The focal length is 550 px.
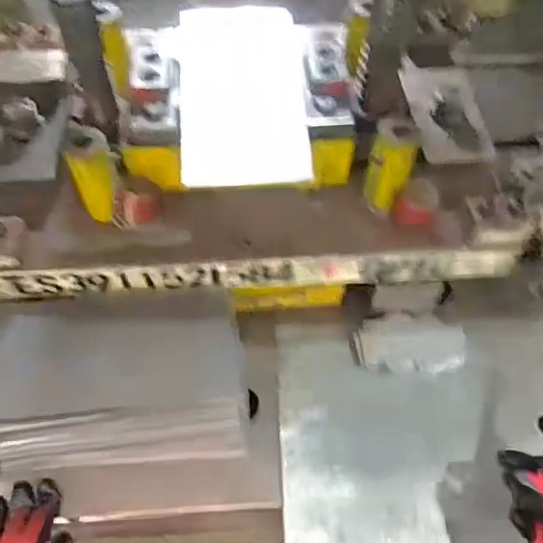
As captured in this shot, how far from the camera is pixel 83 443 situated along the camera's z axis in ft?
1.953

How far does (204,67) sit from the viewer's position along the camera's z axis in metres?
0.606

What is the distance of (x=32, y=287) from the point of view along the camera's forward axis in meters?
0.579

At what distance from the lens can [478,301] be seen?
0.711 meters

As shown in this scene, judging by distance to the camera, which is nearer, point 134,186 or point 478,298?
point 134,186

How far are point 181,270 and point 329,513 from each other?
295 millimetres

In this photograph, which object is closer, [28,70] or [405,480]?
[405,480]

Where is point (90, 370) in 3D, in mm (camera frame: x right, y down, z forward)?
(-203, 110, 612)

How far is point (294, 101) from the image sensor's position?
581 millimetres

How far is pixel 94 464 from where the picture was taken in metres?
0.595

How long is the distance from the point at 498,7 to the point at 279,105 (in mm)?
714

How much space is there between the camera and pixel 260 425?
0.612 metres

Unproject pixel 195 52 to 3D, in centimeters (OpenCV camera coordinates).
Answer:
(-8.4, -24.1, 61.8)

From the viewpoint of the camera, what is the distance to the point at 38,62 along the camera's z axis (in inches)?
26.13

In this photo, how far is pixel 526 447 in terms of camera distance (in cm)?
57.4

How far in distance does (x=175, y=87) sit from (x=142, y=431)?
1.259 ft

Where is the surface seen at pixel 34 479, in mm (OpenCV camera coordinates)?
(-243, 213, 556)

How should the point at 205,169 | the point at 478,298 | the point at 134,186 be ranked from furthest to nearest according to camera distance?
the point at 478,298, the point at 134,186, the point at 205,169

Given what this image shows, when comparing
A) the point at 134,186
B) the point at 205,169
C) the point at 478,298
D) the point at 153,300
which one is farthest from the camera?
the point at 478,298

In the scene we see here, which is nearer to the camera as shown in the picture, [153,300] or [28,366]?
[28,366]

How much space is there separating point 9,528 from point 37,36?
579mm

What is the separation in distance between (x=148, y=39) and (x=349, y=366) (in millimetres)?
433

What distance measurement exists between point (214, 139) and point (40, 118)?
228 millimetres
